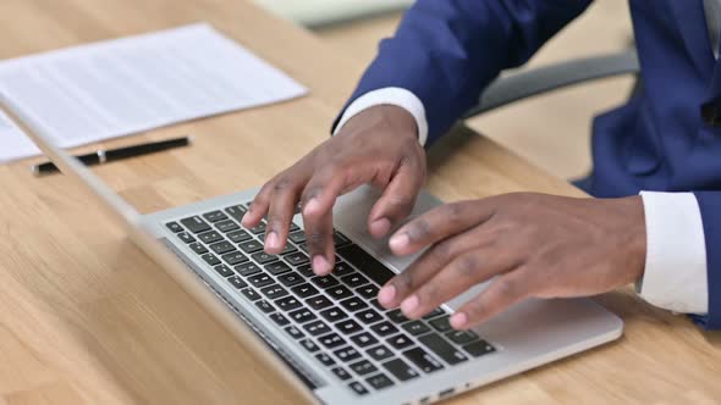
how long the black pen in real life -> 0.5 ft
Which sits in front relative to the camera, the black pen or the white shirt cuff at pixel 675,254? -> the white shirt cuff
